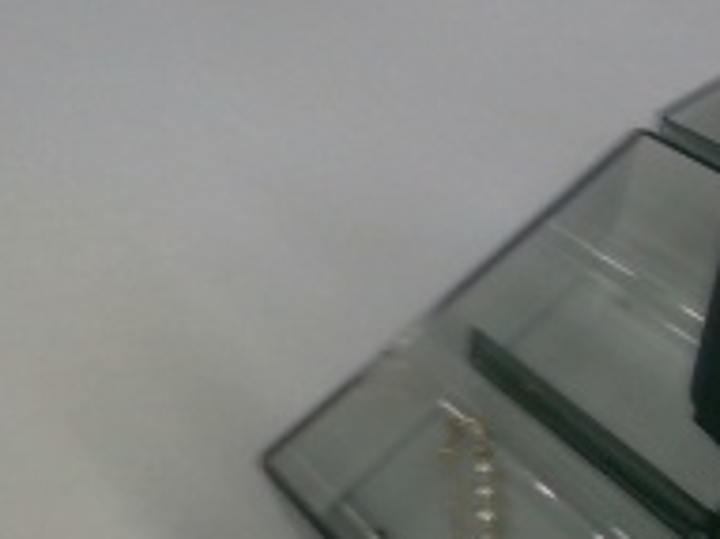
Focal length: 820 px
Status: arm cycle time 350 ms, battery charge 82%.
From where this photo was taken, how far away is the point at 137,81 in millimetres? Answer in a sentence.
From the viewpoint of this photo, the point at 137,81 is 301 mm away.
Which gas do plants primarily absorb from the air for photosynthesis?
Carbon dioxide
how far is the box at 559,386 from the point at 540,145 in real life
Use millimetres. Answer in a sentence.
The estimated distance from the box at 559,386 to the point at 540,145 is 84 mm.
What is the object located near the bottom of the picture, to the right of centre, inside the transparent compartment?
A small gold-coloured chain
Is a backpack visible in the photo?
No
I need to know if the box at 559,386 is closer than 110 mm to the camera.
no
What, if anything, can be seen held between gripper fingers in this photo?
Nothing visible
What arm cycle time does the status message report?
350 ms
